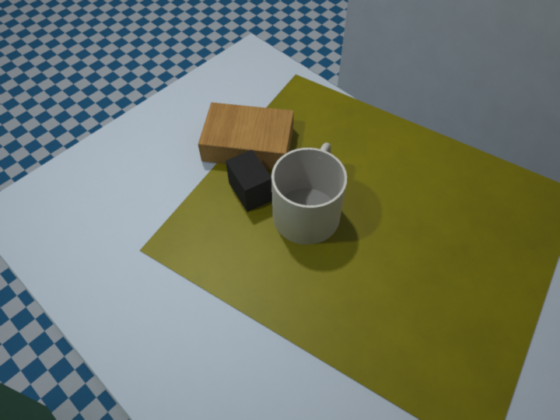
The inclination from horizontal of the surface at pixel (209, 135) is 0°.
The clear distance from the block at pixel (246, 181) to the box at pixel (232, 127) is 0.9 cm.
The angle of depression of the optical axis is 56°.
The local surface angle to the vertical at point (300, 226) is 0°.
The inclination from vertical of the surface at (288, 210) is 0°.
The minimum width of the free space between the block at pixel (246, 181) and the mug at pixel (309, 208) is 0.6 cm.
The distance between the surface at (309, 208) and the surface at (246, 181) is 10.7 cm.
